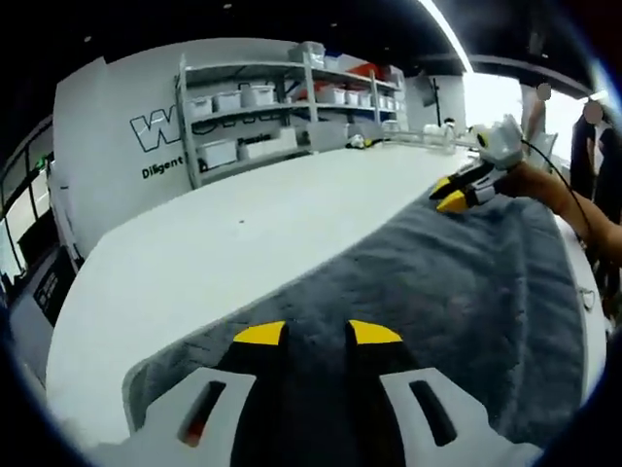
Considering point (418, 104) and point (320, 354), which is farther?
point (418, 104)

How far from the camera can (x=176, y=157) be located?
6.147 ft

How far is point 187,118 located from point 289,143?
52.92 inches

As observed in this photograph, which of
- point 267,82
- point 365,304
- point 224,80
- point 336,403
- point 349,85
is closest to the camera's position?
point 336,403

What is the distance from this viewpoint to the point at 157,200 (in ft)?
6.08

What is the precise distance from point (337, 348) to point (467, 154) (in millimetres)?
1314

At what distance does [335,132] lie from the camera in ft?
7.82

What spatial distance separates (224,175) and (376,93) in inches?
109.28

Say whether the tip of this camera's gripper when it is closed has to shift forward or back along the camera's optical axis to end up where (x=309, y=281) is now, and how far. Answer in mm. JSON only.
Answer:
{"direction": "forward", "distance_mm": 70}

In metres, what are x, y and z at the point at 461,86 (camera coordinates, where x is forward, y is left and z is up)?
(3.369, -3.895, 3.917)

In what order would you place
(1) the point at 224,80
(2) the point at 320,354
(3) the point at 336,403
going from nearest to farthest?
(3) the point at 336,403 < (2) the point at 320,354 < (1) the point at 224,80

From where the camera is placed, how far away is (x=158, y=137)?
5.397 ft

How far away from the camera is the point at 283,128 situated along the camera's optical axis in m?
2.31

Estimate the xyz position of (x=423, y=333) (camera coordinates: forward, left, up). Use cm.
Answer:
(12.0, -7.7, -7.1)

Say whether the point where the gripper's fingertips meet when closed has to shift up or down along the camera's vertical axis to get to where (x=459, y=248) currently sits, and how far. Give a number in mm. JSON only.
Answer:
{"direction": "up", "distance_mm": 33}

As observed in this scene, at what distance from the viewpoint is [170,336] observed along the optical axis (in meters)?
0.14

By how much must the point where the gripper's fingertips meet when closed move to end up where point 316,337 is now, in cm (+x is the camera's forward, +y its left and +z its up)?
(1.1, -0.3, -2.4)

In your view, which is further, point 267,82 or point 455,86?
point 455,86

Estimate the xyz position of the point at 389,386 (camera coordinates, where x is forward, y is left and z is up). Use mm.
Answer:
(61, -29, -61)

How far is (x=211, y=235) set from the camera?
0.33 metres

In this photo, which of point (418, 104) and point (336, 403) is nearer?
point (336, 403)

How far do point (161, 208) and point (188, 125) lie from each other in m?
1.29

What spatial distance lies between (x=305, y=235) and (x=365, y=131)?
3.20 m

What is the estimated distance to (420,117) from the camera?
4.40 m

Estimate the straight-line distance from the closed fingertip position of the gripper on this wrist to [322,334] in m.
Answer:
0.03

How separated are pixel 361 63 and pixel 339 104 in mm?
2148

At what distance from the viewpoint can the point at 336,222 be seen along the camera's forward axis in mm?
311
